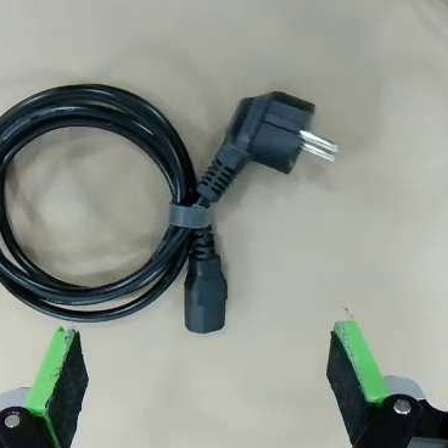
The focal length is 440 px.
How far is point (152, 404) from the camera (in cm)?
27.2
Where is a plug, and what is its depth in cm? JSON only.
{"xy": [269, 133], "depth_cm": 20.1}
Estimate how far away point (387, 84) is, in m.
0.225
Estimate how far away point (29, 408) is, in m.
0.099
